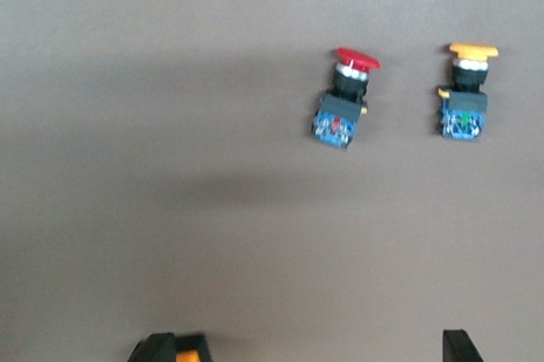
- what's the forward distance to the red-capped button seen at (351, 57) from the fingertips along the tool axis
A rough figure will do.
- roughly 21 cm
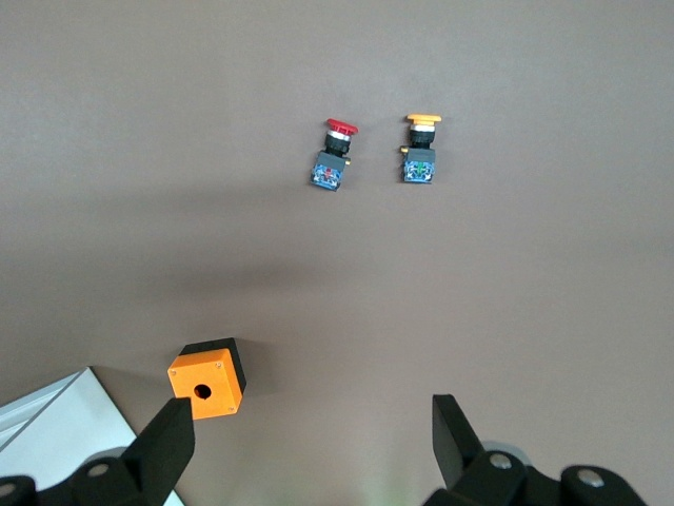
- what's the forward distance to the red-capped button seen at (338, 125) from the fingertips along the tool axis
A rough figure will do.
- roughly 32 cm
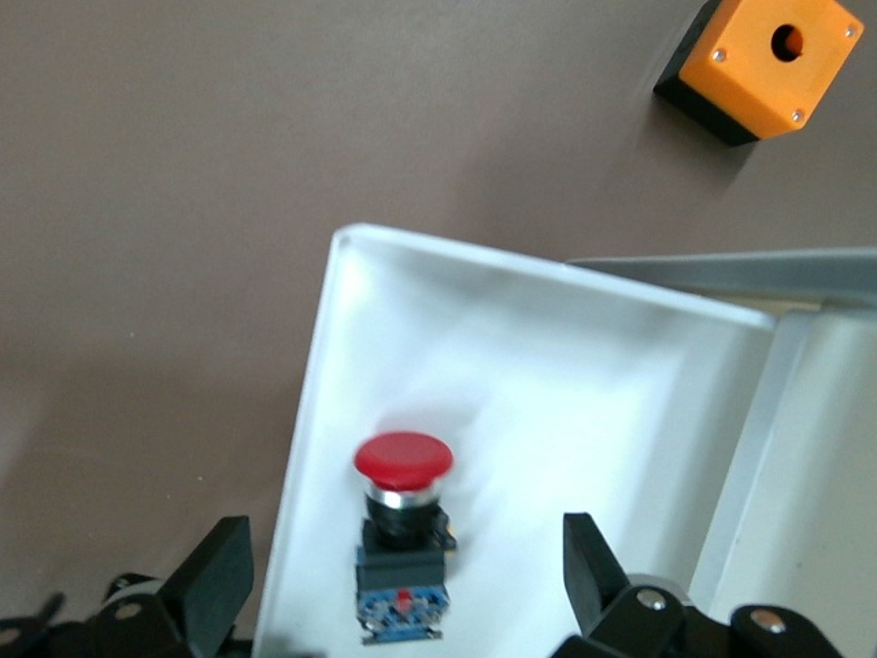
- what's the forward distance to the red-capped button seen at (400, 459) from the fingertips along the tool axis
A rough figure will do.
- roughly 4 cm
